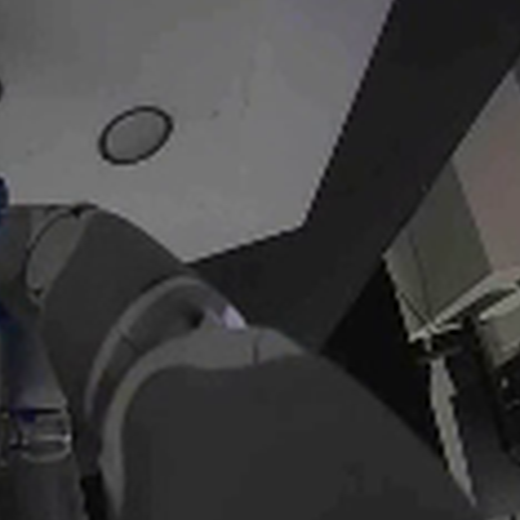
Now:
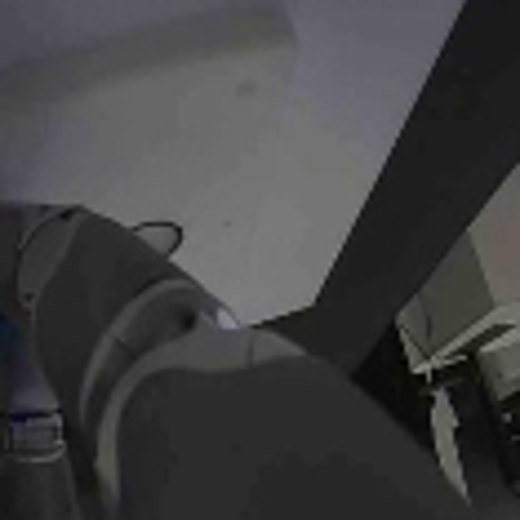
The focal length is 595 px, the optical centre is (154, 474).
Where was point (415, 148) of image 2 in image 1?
[397, 52]
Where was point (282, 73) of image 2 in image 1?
out of view
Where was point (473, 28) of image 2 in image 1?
out of view
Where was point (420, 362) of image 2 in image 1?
[416, 327]
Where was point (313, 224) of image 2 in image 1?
[300, 130]
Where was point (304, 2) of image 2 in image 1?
out of view
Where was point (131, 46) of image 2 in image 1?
out of view
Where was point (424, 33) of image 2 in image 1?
out of view
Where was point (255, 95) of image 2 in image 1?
out of view
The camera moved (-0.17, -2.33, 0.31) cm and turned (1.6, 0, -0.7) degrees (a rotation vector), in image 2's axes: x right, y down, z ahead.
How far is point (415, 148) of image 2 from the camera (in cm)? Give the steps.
In image 1: (397, 52)
Lens distortion: too large to triangulate
Estimated depth ≈ 17.3 cm
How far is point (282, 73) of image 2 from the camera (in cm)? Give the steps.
In image 1: out of view, so can't triangulate
Estimated depth ≈ 11.7 cm
